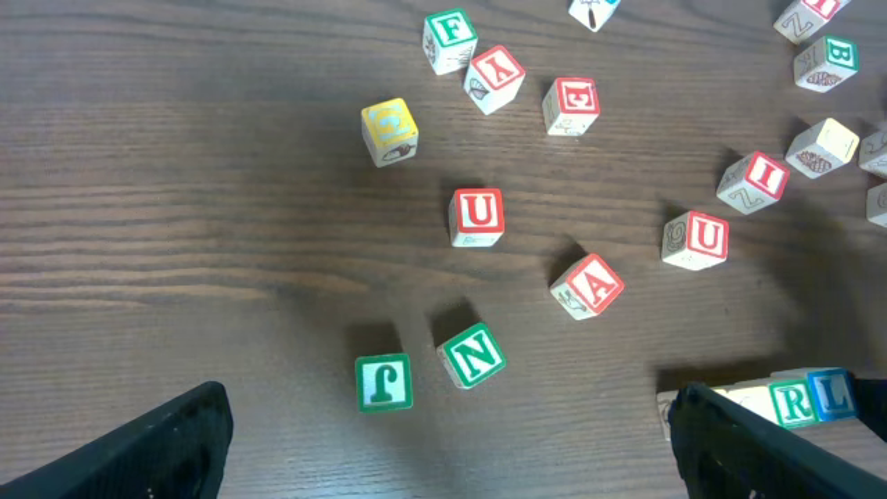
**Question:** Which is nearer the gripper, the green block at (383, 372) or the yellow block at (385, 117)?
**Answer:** the green block

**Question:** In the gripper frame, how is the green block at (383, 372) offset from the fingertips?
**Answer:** 1.4 inches to the left / 3.9 inches down / 5.0 inches forward

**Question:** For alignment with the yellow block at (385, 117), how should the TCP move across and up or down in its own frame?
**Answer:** 1.6 inches to the left / 0.8 inches up

